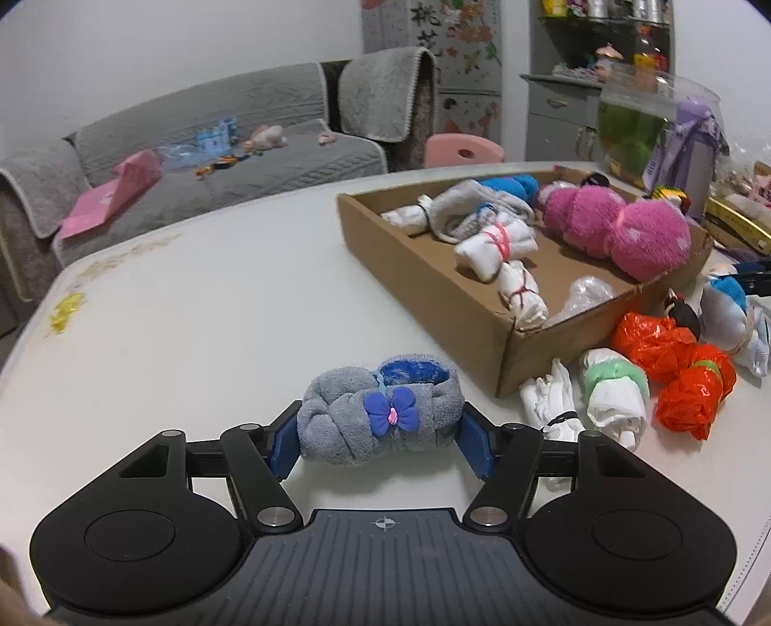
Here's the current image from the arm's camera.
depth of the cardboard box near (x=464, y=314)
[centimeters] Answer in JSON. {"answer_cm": 17.9}
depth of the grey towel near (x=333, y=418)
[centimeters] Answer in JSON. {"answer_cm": 12.4}
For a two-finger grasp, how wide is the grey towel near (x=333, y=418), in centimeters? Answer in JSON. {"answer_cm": 3.0}
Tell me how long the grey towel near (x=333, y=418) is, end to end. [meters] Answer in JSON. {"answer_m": 0.060}
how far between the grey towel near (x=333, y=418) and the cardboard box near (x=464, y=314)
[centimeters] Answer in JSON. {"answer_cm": 8.8}
